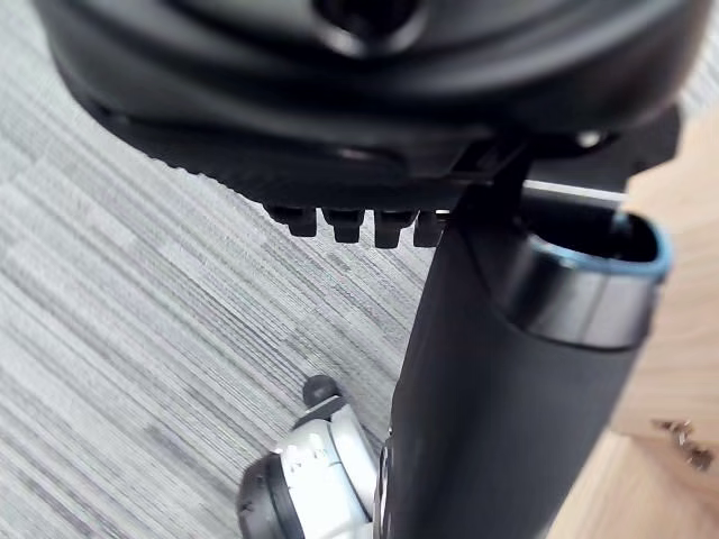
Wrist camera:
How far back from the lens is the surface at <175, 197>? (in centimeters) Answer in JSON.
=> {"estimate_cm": 59.7}
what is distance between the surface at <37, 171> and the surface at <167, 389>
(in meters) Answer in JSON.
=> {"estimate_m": 0.421}
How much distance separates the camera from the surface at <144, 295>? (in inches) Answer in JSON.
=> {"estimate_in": 21.8}
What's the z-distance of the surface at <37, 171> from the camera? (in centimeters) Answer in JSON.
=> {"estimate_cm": 54.6}
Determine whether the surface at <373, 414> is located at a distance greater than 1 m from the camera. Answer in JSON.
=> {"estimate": false}
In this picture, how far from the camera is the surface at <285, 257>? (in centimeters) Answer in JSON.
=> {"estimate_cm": 62.6}
